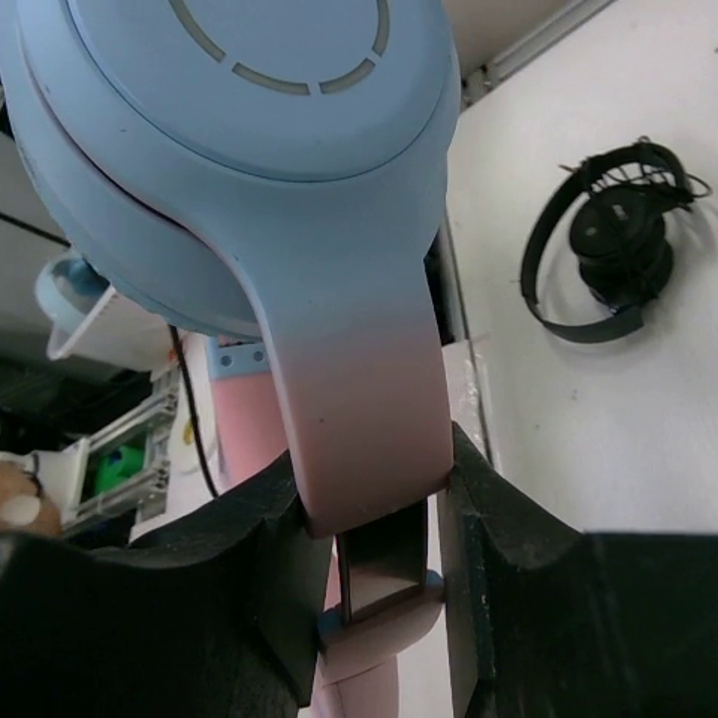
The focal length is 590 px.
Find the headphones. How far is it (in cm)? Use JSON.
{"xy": [623, 247], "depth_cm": 41.3}
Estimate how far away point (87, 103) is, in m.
0.083
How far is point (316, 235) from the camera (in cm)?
9.3
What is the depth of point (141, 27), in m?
0.085
